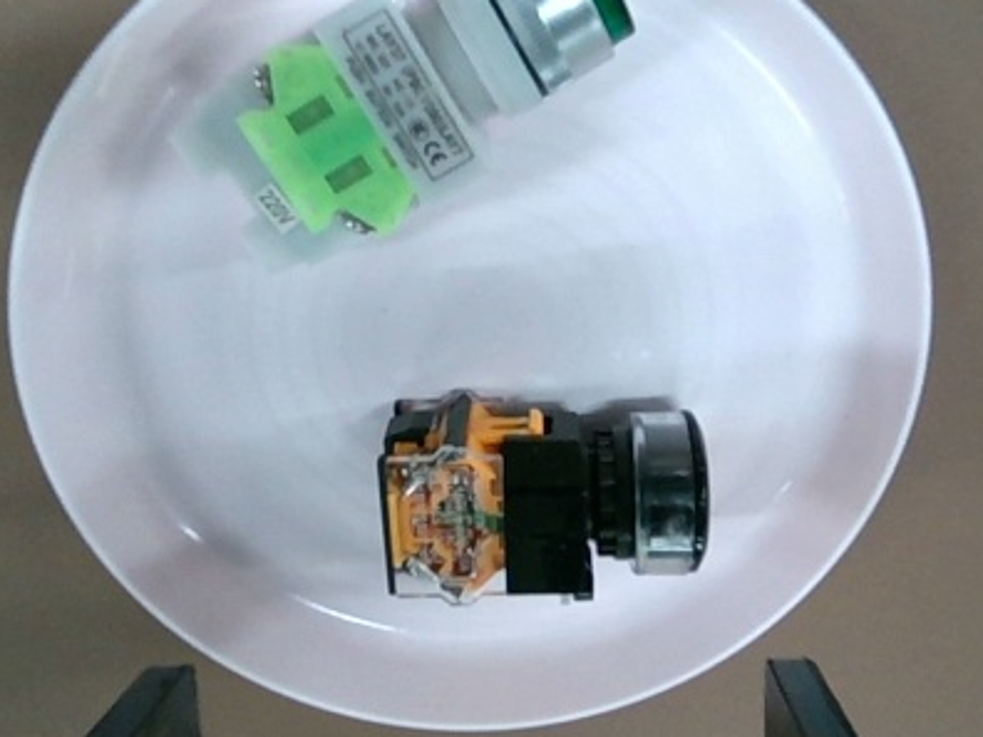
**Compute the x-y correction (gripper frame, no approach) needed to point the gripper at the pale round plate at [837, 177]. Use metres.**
It's 0.072m right and 0.086m up.

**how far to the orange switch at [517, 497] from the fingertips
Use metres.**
0.040m away.

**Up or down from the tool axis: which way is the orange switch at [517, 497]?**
Shift up.

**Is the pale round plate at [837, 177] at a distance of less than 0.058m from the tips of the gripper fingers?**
No.

